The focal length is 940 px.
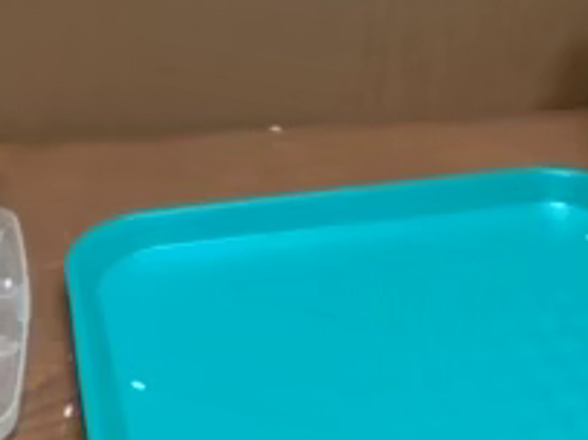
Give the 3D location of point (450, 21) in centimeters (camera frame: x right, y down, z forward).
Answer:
(9.5, -12.4, 61.8)

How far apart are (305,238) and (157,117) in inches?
7.01

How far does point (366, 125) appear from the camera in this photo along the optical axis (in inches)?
24.71

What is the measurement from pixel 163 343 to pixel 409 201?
0.169m

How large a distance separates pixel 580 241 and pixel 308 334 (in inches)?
6.35

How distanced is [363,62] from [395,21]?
0.103ft

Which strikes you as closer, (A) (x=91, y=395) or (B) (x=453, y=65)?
(A) (x=91, y=395)

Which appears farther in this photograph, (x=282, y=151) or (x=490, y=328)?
(x=282, y=151)

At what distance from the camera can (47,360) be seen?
39.1 cm

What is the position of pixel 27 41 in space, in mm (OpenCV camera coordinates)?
(-168, -112, 580)

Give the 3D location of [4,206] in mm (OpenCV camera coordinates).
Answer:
(-163, -8, 515)

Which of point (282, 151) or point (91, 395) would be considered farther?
point (282, 151)

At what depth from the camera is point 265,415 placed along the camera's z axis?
363 millimetres

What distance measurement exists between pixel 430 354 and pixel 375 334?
25mm

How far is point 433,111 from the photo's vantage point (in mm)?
647

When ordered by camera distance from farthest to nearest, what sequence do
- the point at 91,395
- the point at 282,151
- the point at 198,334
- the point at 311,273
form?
1. the point at 282,151
2. the point at 311,273
3. the point at 198,334
4. the point at 91,395

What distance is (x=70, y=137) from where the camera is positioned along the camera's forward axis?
1.989 ft

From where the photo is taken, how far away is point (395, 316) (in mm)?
426

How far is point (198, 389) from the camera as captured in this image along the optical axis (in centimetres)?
37.5

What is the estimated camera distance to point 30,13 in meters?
0.571

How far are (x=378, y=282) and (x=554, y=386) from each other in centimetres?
9.9

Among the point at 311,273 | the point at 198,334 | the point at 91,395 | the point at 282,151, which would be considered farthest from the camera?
the point at 282,151

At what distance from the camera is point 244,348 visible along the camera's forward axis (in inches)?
15.79
